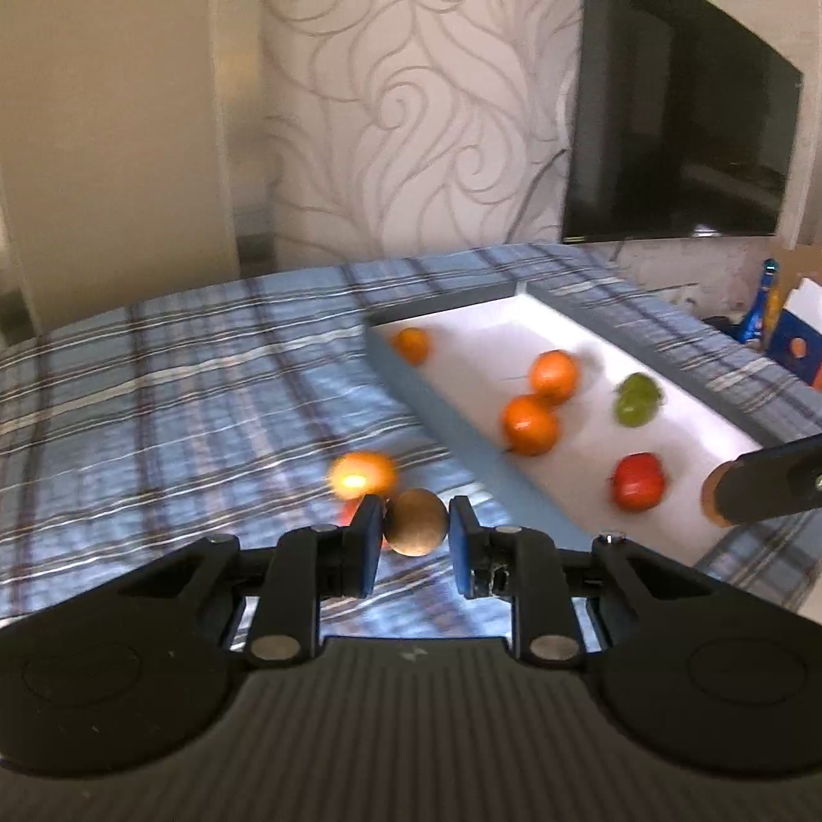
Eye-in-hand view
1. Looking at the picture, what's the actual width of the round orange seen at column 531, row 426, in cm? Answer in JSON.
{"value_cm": 3.3}
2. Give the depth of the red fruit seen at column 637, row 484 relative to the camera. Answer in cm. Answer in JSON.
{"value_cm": 24.5}
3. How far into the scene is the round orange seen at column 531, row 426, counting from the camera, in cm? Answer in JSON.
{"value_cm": 28.3}
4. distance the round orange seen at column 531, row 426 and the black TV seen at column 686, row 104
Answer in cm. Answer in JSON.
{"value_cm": 82.8}
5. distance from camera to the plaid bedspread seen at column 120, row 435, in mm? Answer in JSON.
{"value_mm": 316}
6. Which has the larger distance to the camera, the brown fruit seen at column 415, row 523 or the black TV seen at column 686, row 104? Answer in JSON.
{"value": "black TV"}
